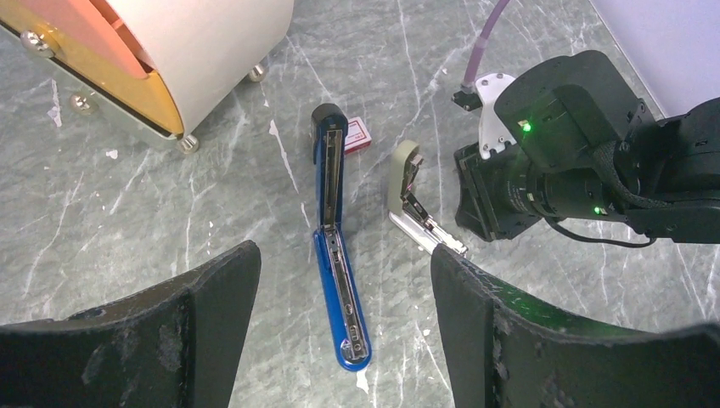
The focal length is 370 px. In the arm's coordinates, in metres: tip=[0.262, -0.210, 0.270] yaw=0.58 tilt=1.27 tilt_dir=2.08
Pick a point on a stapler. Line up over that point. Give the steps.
Stapler: at (351, 342)
Where the gripper would land: (303, 311)
Offset right in the image ≈ 0.047 m
Offset up in the image ≈ -0.031 m
Image right, in the arm's axes = (cos(yaw), sin(yaw)) = (cos(0.58), sin(0.58)) = (0.836, 0.548)
Image up, in the arm's axes = (-sin(yaw), cos(yaw)) = (-0.548, 0.836)
Move = offset right × image right + offset up × image up = 0.047 × (0.836, 0.548) + (-0.031) × (-0.548, 0.836) = (0.056, 0.000) m
New position = tip + move = (0.262, -0.210) + (0.056, 0.000) = (0.318, -0.210) m
Length of the move = √(0.056² + 0.000²) = 0.056 m
Lined up to begin with (within 0.02 m)? 0.056 ≥ 0.02, so no
